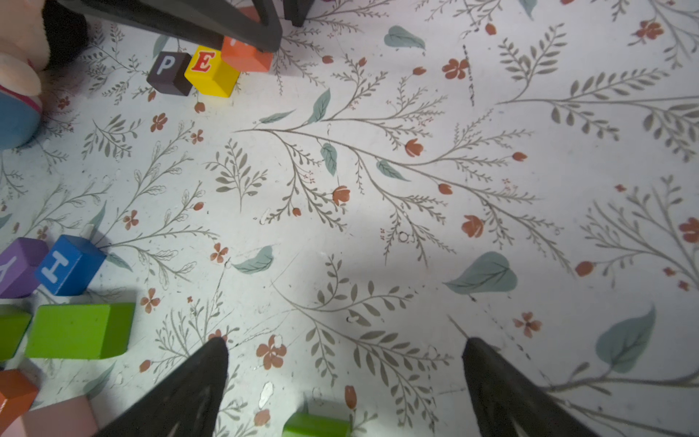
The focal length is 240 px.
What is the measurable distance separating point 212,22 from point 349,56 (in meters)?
0.104

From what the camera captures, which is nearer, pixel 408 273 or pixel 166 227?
pixel 408 273

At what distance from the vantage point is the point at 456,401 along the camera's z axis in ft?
0.382

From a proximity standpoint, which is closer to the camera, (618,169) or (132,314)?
(618,169)

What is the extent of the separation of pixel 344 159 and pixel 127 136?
0.643 ft

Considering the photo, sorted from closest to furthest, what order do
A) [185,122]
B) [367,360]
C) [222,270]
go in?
[367,360]
[222,270]
[185,122]

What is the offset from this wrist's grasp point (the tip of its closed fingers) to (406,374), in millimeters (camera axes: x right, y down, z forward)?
(30, 24, 28)

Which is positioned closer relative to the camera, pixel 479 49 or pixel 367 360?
pixel 367 360

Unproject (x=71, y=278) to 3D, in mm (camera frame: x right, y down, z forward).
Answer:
(-188, 40, 167)

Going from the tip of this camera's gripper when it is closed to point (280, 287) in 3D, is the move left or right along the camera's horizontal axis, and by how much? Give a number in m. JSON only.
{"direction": "left", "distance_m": 0.040}

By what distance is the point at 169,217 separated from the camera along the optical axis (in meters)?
0.179

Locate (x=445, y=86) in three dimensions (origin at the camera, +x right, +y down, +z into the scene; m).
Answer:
(0.067, -0.080, 0.163)

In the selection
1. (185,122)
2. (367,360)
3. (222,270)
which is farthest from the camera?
(185,122)

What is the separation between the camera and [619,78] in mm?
141

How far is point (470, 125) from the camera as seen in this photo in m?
0.153

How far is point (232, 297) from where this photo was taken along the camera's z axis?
0.502 ft

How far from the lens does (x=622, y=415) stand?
0.341 feet

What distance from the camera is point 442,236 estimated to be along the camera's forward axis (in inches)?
5.44

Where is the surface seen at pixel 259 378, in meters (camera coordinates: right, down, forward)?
(-0.048, 0.085, 0.137)

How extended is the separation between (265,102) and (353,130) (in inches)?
3.00

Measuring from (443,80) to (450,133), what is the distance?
38mm

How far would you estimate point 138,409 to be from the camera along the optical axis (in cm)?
6.2

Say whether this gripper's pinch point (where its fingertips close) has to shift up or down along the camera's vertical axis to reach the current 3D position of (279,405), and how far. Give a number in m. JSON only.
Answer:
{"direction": "down", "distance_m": 0.044}

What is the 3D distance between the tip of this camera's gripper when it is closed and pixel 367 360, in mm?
41

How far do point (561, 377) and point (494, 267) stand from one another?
51 mm

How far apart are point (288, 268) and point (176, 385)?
0.084m

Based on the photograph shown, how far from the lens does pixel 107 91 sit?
234 millimetres
